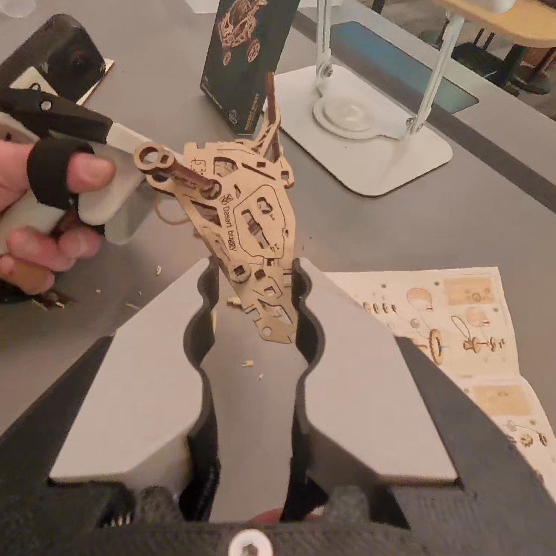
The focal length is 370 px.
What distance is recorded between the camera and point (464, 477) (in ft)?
0.21

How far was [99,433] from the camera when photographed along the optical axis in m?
0.07

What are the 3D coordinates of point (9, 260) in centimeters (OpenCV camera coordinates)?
(-15.8, -1.0, 20.9)

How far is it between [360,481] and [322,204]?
0.33m

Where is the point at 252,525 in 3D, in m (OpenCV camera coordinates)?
(-0.004, 0.035, 0.051)

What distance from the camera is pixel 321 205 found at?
1.223 feet

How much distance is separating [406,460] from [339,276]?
9.23 inches

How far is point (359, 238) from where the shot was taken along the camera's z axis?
13.99 inches

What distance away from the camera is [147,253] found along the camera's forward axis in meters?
0.30

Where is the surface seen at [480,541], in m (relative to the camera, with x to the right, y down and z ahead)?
(0.029, 0.039, 0.055)

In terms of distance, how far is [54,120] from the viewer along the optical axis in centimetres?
20.9

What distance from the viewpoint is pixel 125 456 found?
6.2 cm

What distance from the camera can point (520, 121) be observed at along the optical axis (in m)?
0.54

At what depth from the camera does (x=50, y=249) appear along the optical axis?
223 millimetres
